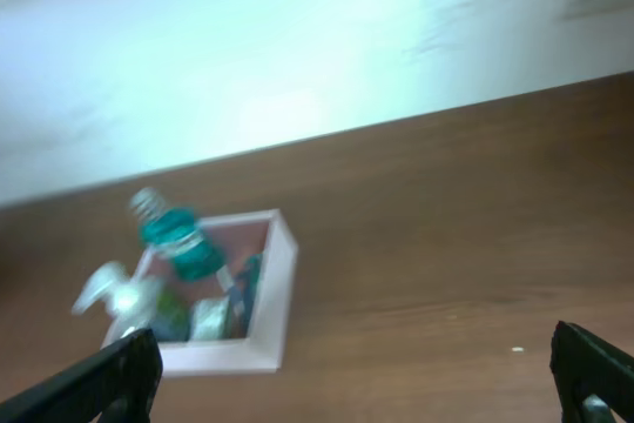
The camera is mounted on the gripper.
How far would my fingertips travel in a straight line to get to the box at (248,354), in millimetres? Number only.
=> 387
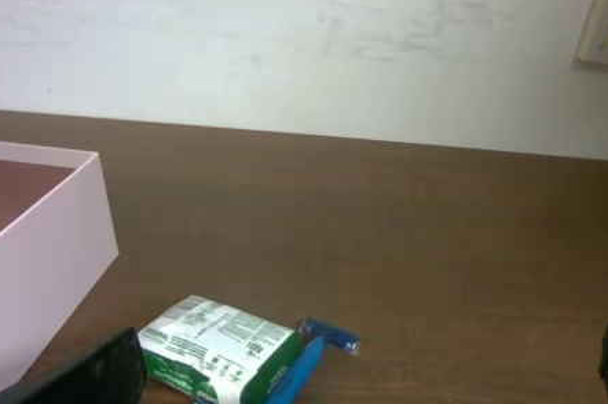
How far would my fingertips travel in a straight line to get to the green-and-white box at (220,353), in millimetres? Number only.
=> 180
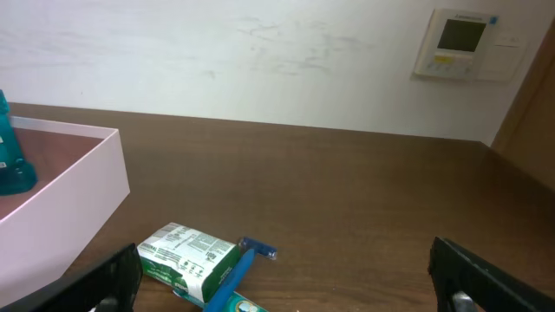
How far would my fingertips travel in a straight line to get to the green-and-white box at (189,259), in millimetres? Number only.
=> 180
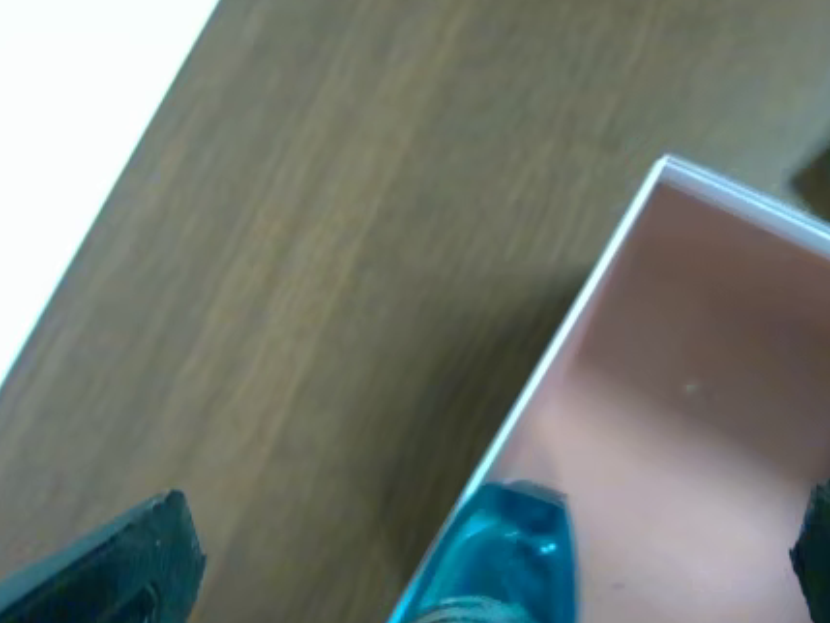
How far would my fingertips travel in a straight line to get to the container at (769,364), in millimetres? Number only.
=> 215
